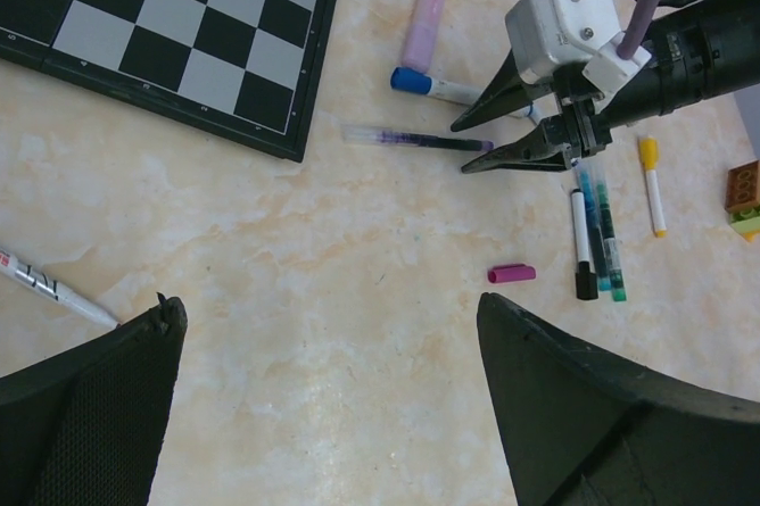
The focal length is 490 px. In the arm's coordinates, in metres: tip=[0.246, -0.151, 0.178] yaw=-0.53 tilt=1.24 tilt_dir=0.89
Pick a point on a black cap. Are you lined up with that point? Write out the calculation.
Black cap: pixel (586, 279)
Going straight down, the gripper lands at: (220, 358)
Error right in the picture ≈ 0.307 m
Error up in the picture ≈ 0.079 m
Picture right, in the arm's axes = (cos(yaw), sin(yaw)) = (cos(-0.53), sin(-0.53)) = (0.863, -0.506)
Picture up, in the arm's axes = (-sin(yaw), cos(yaw)) = (0.506, 0.863)
Move = error right × picture right + error up × picture up = 0.307 × (0.863, -0.506) + 0.079 × (0.506, 0.863) = (0.305, -0.087) m
New position = tip + move = (0.246, -0.151) + (0.305, -0.087) = (0.551, -0.238) m
Distance to move = √(0.305² + (-0.087)²) = 0.317 m
Lined up (within 0.02 m)? 0.317 ≥ 0.02, so no
